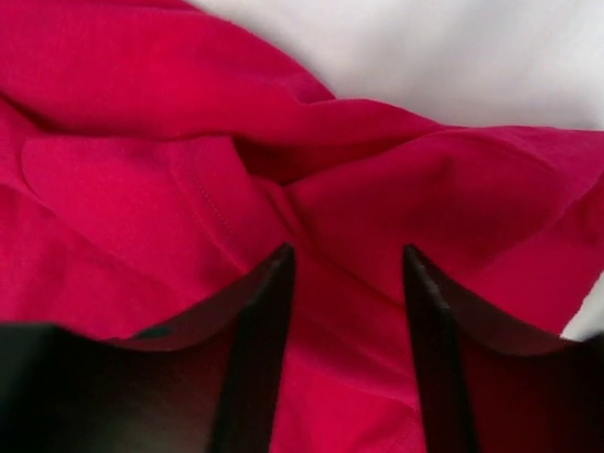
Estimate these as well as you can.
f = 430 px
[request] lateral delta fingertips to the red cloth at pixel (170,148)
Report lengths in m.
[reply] It comes to 0.061 m left.
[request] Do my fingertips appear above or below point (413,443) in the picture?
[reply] The fingertips appear above point (413,443) in the picture.
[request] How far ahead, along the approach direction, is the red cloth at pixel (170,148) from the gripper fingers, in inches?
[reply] Close to 1.1 in.
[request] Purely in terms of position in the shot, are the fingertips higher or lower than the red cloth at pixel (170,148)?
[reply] In the shot, the fingertips appear lower than the red cloth at pixel (170,148).
